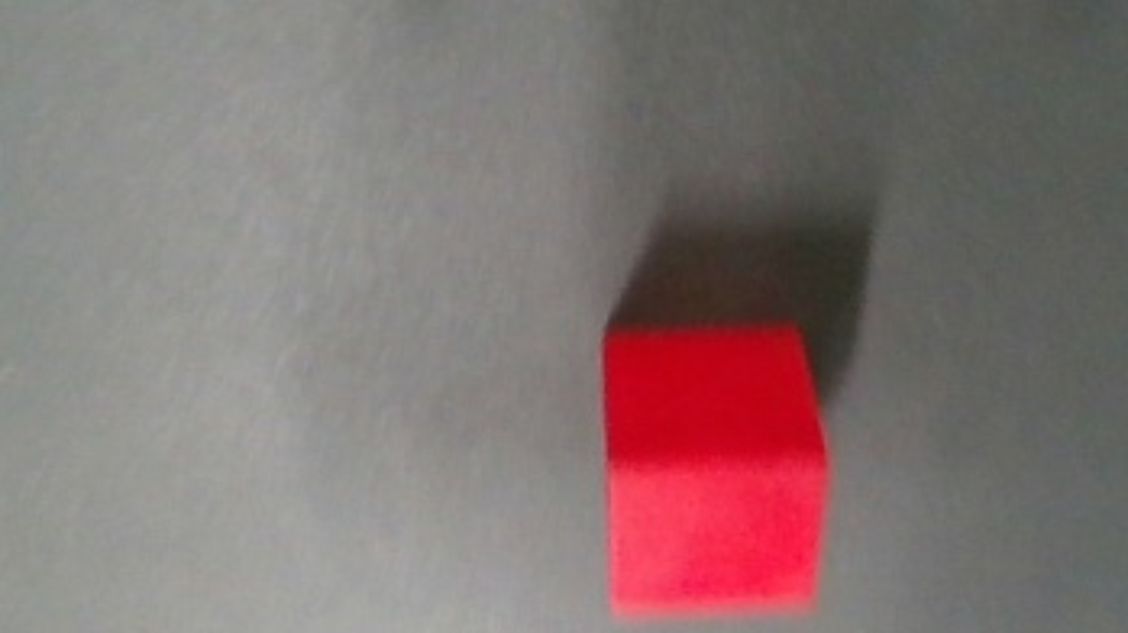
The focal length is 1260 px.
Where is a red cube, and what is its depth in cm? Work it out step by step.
Pixel: (715, 440)
Endpoints: (713, 327), (719, 611)
Size in pixels = sqrt((719 - 713)^2 + (611 - 327)^2) = 284 px
True size: about 4.7 cm
Depth = focal length * true size / size in pixels = 1260 * 4.7 / 284 = 20.9 cm
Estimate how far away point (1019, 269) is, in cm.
21.2
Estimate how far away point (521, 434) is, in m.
0.23
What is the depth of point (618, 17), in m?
0.18
